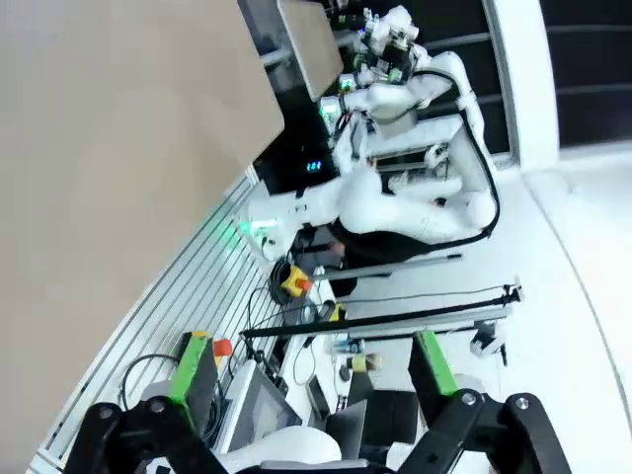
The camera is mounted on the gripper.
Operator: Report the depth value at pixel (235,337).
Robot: 92.7 cm
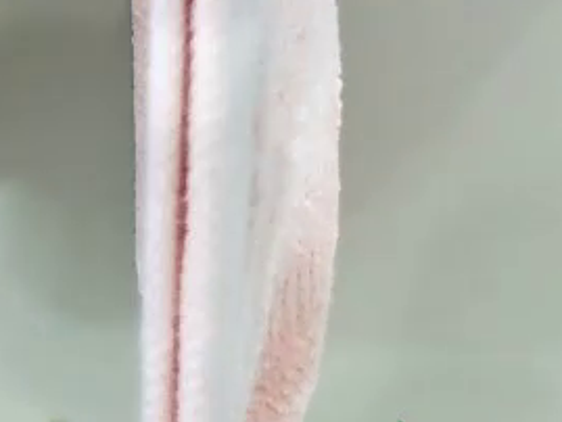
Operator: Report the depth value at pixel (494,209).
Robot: 49.2 cm
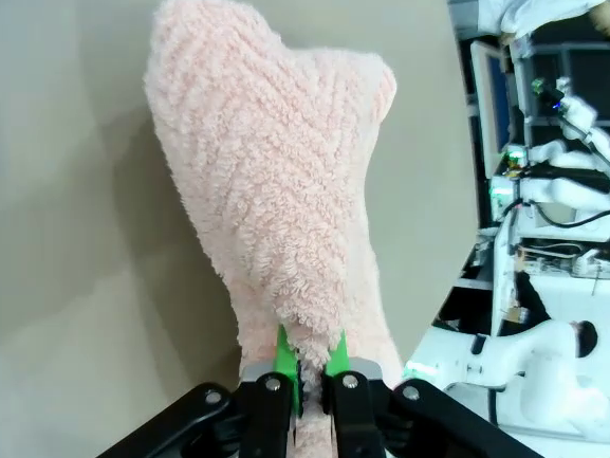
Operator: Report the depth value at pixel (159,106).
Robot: 14.0 cm
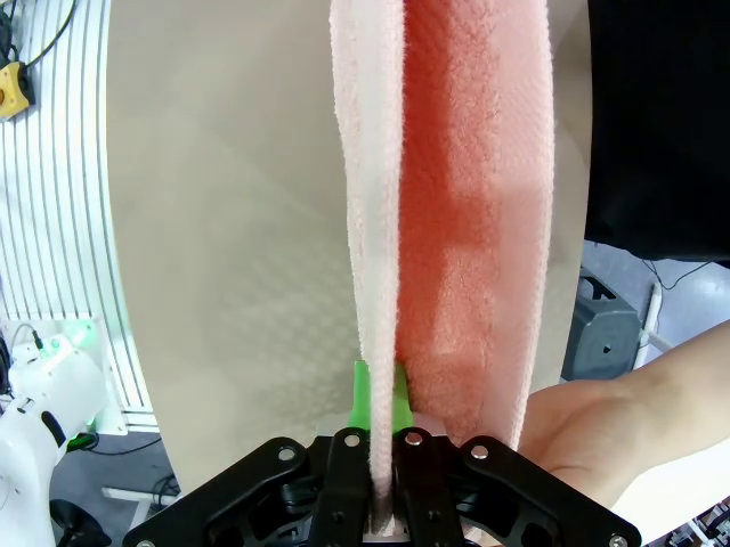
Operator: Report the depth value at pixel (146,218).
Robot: 42.5 cm
